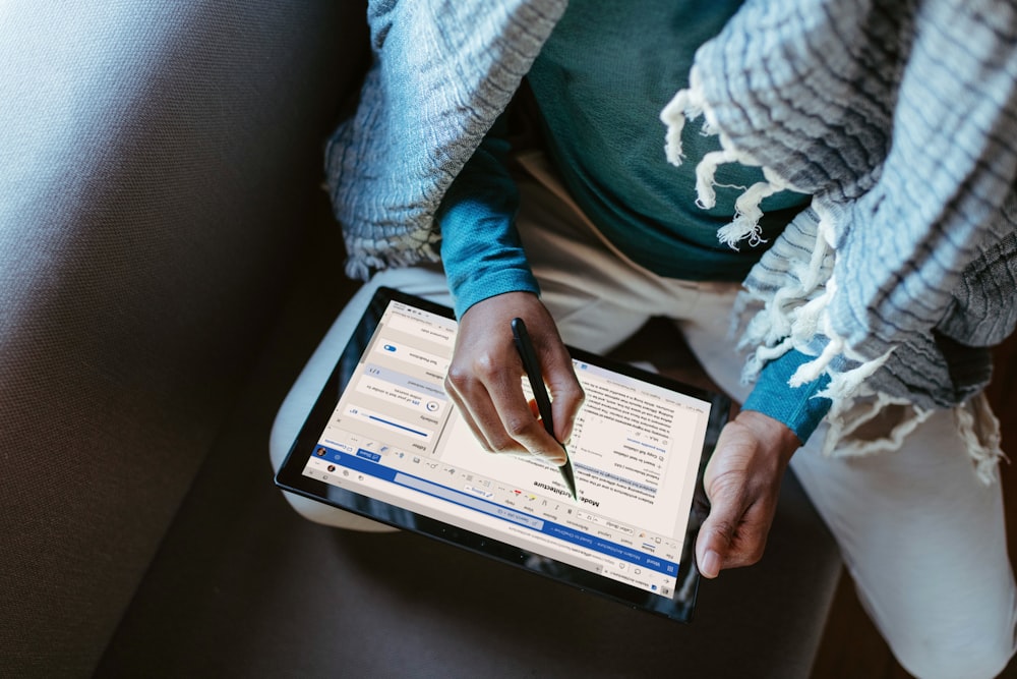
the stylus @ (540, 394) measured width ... 9 mm
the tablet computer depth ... 632 mm
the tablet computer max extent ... 288 mm
